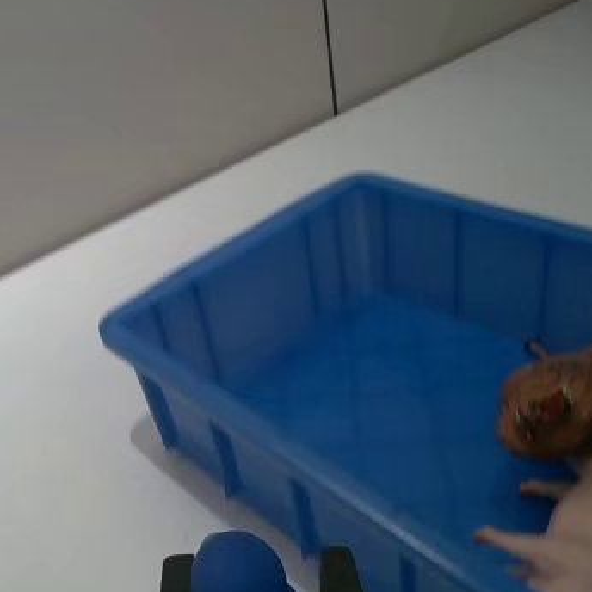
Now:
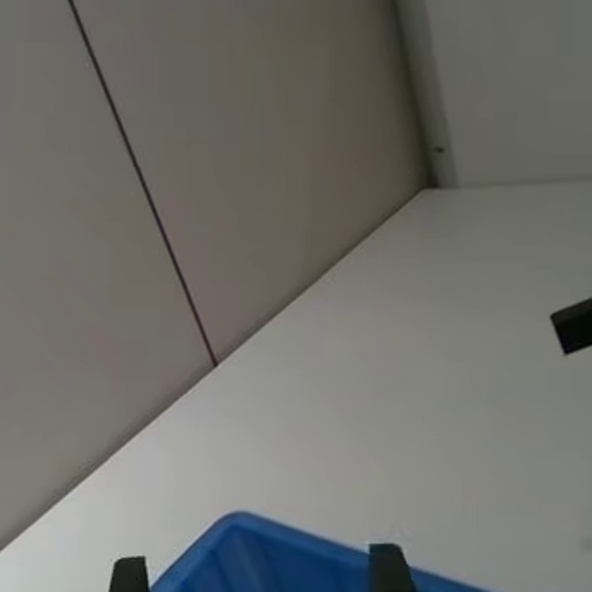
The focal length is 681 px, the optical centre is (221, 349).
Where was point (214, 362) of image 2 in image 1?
[335, 111]
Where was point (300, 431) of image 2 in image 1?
[417, 171]
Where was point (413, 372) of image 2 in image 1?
[548, 140]
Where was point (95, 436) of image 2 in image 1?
[208, 148]
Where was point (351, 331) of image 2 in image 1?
[487, 102]
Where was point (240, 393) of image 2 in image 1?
[358, 138]
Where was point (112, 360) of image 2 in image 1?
[240, 74]
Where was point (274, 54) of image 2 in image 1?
out of view
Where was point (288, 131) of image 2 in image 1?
out of view
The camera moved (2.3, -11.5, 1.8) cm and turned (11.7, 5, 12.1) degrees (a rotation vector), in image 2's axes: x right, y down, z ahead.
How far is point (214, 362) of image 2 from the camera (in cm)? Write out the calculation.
Match in image 1: (335, 111)
Lens distortion: small
Without the rotation = (335, 111) rotated by (-11.7, -5, -12.1) degrees = (236, 248)
Shift in y = 248 - 362 = -114 px
Pixels from centre = 248 - 349 = -101 px
Depth = (focal length × move down - pixels from centre × move ahead) / shift = (681 × (-11.5) - (-101) × 1.8) / (-114) = (-7831.5 - (-181.8)) / (-114) = -7649.7 / (-114) = 67.1 cm
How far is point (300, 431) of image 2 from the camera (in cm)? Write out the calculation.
Match in image 1: (417, 171)
Lens distortion: small
Without the rotation = (417, 171) rotated by (-11.7, -5, -12.1) degrees = (324, 286)
Shift in y = 286 - 431 = -145 px
Pixels from centre = 286 - 349 = -63 px
Depth = (focal length × move down - pixels from centre × move ahead) / shift = (681 × (-11.5) - (-63) × 1.8) / (-145) = (-7831.5 - (-113.4)) / (-145) = -7718.1 / (-145) = 53.2 cm
